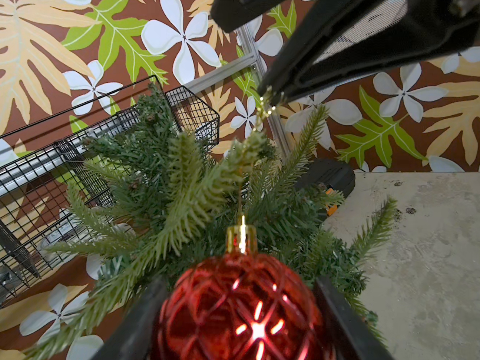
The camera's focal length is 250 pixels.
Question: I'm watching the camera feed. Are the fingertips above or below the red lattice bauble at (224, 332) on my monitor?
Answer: above

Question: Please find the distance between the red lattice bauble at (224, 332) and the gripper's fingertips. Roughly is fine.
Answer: approx. 3 cm

